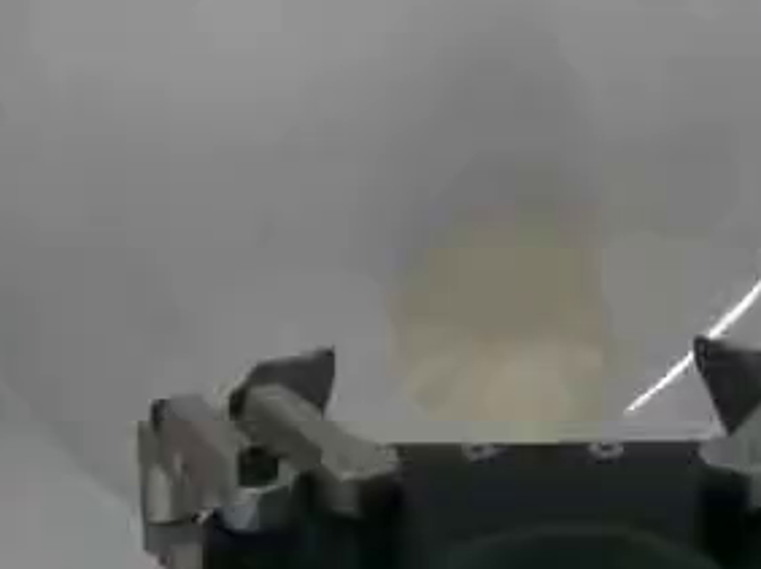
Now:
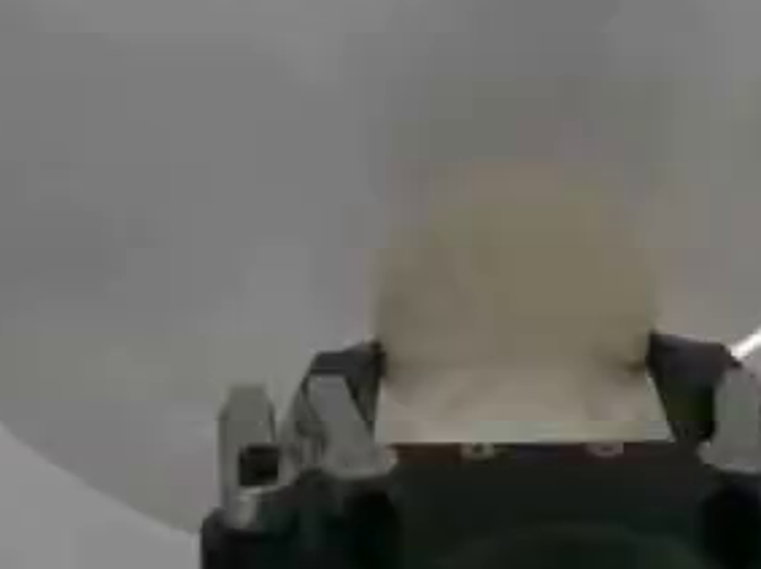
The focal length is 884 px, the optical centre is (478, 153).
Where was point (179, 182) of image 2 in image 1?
[241, 303]
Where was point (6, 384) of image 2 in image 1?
[136, 482]
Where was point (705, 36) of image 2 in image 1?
[623, 116]
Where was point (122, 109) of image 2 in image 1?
[190, 256]
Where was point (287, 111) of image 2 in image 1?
[313, 235]
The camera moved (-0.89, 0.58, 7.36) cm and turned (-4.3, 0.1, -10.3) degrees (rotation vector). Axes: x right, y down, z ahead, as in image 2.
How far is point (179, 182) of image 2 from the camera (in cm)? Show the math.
In image 1: (241, 303)
Lens distortion: small
Corrected for the turn = (241, 303) rotated by (4.3, -0.1, 10.3) degrees = (224, 191)
Disparity in x = 224 - 179 = 45 px
Pixels from centre = 224 - 478 = -254 px
Depth = (focal length · move right - pixels from centre · move ahead) / disparity = (884 · (-0.89) - (-254) · 7.36) / 45 = (-786.76 - (-1869.44)) / 45 = 1082.68 / 45 = 24.1 cm
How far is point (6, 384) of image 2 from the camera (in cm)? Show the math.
In image 1: (136, 482)
Lens distortion: small
Corrected for the turn = (136, 482) rotated by (4.3, -0.1, 10.3) degrees = (95, 345)
Disparity in x = 95 - 6 = 89 px
Pixels from centre = 95 - 478 = -383 px
Depth = (focal length · move right - pixels from centre · move ahead) / disparity = (884 · (-0.89) - (-383) · 7.36) / 89 = (-786.76 - (-2818.88)) / 89 = 2032.12 / 89 = 22.8 cm
